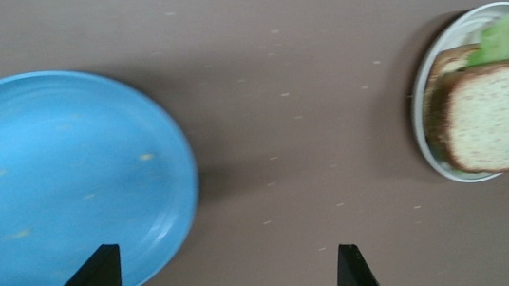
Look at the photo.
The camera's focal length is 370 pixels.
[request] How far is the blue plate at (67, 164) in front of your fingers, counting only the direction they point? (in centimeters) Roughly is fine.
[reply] 13 cm
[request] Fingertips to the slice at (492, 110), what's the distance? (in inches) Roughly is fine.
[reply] 13 in
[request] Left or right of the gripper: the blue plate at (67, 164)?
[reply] left
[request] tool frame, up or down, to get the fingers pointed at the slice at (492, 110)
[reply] up
